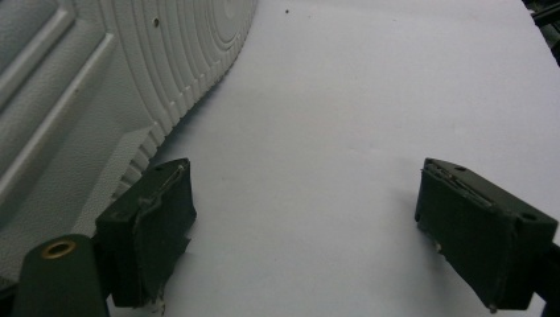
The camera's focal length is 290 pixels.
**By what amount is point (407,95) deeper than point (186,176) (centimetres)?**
With point (186,176) set to zero depth, point (407,95) sits at 5 cm.

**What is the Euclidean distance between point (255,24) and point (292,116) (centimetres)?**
In the real scene, point (255,24) and point (292,116) are separated by 7 cm, point to point.

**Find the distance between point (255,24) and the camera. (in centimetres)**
Point (255,24) sits 16 cm from the camera.

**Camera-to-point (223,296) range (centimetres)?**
The distance from the camera to point (223,296) is 9 cm.

